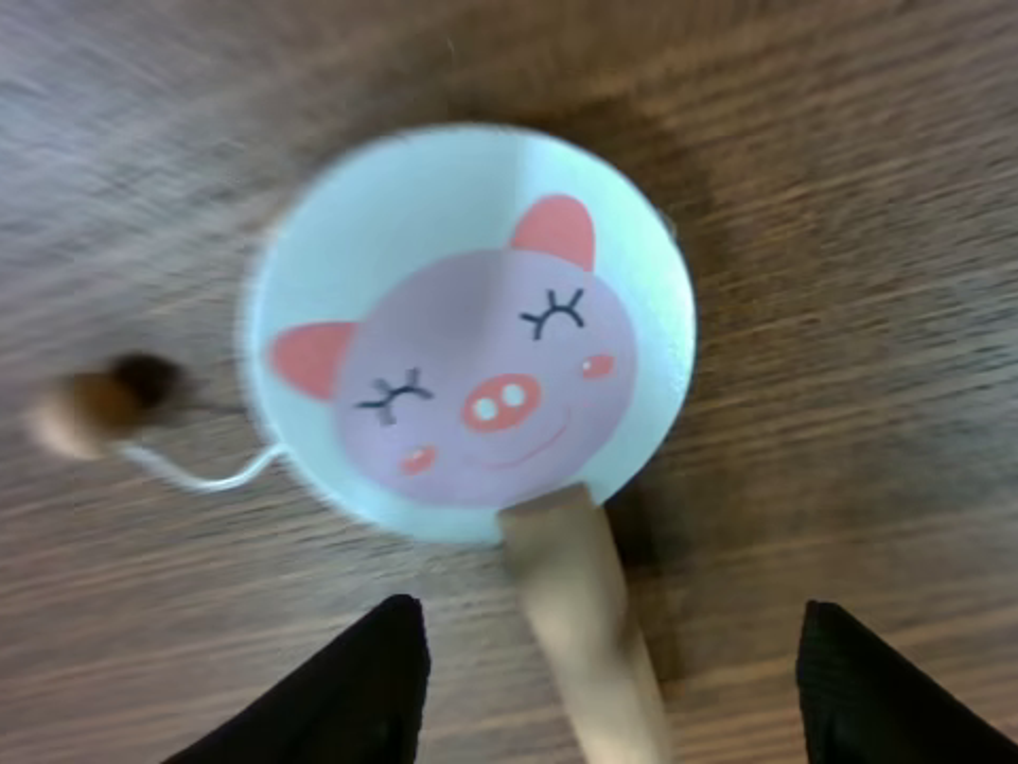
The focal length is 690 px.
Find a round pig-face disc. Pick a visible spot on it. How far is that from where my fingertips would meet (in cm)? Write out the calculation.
Where the fingertips would meet: pixel (609, 632), depth ≈ 9.5 cm
Round pig-face disc: pixel (469, 321), depth ≈ 7.6 cm
Ahead = object depth − fingertip depth = 7.6 − 9.5 = -1.9 cm
Right of the fingertips ≈ -1.5 cm
Down from the fingertips ≈ -4.1 cm
Straight-line distance = √(ahead² + right² + down²) = √((-1.9)² + (-1.5)² + (-4.1)²) = 4.8 cm
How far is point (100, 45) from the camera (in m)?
0.08
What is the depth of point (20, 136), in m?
0.08
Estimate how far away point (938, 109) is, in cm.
7.9
